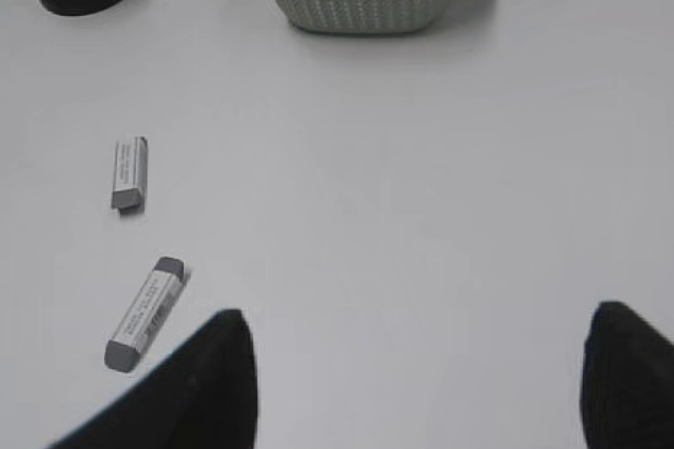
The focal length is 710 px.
| the eraser at column 158, row 294 physical width (millimetres) | 19 |
| the eraser at column 158, row 294 len (millimetres) | 65 |
